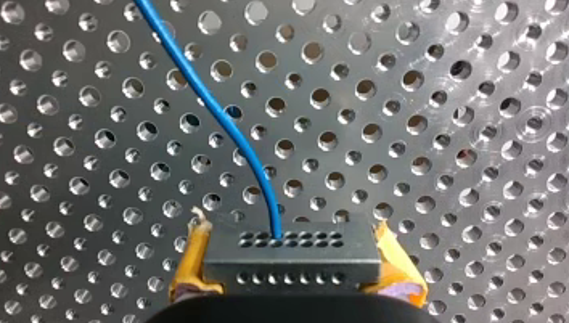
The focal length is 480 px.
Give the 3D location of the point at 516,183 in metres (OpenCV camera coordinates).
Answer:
(0.110, 0.011, 0.229)

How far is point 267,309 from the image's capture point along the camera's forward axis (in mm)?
80

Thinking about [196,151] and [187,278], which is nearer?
[187,278]

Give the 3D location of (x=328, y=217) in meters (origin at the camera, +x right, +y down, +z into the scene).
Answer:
(0.022, 0.027, 0.235)

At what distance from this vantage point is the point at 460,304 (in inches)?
9.87

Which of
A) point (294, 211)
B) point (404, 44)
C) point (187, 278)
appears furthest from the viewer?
point (294, 211)

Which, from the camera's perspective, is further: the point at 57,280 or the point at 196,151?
the point at 57,280

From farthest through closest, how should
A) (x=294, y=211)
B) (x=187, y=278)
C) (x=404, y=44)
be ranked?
(x=294, y=211), (x=404, y=44), (x=187, y=278)

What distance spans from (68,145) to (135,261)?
0.217ft

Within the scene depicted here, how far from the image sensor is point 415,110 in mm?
216

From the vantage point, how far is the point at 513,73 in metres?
0.209

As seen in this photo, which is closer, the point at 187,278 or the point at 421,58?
the point at 187,278

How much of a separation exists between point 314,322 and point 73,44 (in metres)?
0.181

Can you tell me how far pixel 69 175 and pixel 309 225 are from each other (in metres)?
0.151

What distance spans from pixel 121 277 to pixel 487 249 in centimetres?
18.7

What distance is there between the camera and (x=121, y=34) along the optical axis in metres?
0.208

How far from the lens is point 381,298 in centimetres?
8.2

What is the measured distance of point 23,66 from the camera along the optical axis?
213mm

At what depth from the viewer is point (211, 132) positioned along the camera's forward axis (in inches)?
8.71

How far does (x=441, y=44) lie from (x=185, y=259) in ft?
0.475

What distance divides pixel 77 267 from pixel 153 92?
0.103 meters

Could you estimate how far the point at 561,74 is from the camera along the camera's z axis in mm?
209

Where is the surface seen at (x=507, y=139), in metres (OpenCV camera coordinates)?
(0.100, -0.010, 0.220)
